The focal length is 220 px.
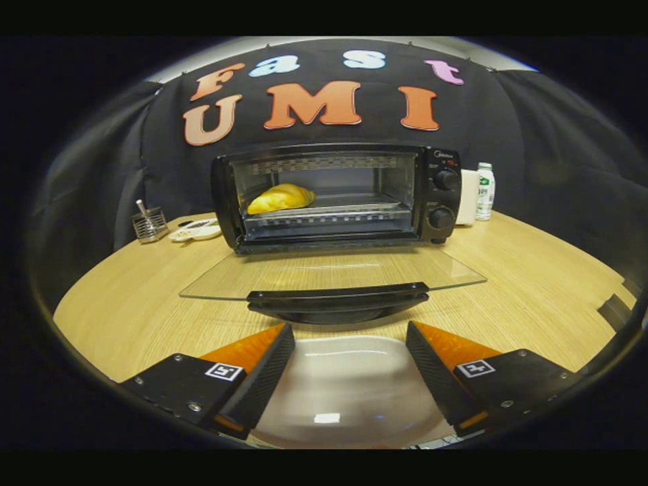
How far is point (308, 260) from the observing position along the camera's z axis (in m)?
0.329

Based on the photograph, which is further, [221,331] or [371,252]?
[371,252]

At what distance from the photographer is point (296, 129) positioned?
0.824m

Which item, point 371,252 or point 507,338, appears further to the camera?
point 371,252

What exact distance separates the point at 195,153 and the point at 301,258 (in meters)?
0.987

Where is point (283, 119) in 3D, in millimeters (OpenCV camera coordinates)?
(-193, -612, 801)

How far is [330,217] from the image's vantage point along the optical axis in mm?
327

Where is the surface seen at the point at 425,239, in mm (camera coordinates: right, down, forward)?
(159, -8, 321)

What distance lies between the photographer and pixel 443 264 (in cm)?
28.1

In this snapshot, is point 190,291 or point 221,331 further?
point 190,291

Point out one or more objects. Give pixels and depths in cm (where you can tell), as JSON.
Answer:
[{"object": "bread", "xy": [281, 198], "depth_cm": 31.7}, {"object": "toaster oven", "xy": [333, 196]}]

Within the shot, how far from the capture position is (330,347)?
6.32 inches

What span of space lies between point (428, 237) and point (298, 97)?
882 mm

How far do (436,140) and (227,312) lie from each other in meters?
1.021

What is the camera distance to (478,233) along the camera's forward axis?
1.270 ft

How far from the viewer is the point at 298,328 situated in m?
0.193

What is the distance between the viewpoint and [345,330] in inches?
7.30

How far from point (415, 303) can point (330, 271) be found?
0.489 ft
